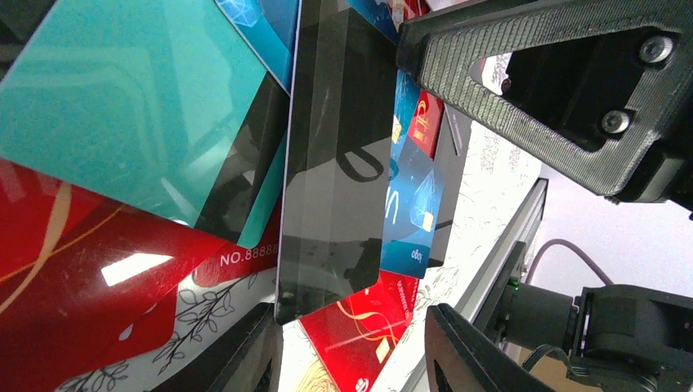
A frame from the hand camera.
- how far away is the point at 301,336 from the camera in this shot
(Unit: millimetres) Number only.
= 112
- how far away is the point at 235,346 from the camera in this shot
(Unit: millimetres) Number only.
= 69
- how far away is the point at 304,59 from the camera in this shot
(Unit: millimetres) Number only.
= 87
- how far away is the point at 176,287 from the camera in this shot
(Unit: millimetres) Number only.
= 73
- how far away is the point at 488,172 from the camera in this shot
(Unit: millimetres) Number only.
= 271
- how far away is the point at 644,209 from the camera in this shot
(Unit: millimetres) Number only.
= 529
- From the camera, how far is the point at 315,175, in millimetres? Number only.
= 98
